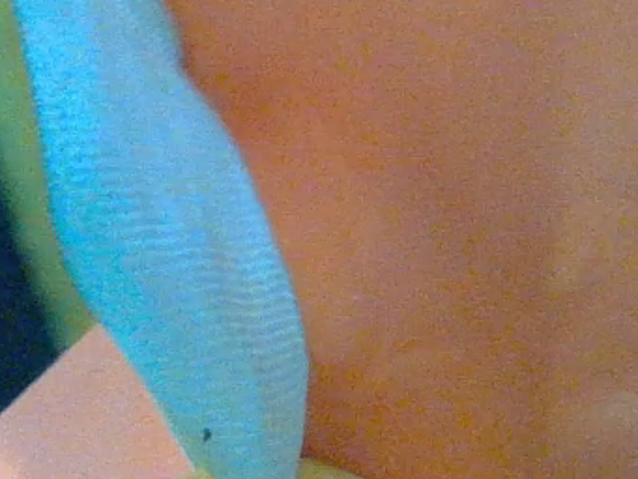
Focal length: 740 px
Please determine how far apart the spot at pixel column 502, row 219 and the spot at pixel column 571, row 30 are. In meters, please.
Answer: 0.020 meters
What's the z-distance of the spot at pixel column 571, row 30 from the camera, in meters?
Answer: 0.068 meters
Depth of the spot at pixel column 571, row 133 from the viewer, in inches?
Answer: 2.8 inches
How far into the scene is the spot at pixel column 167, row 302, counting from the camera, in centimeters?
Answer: 7.1 centimeters
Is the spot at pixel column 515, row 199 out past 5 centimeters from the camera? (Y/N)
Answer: Y
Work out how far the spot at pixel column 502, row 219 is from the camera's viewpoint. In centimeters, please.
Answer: 7.8 centimeters
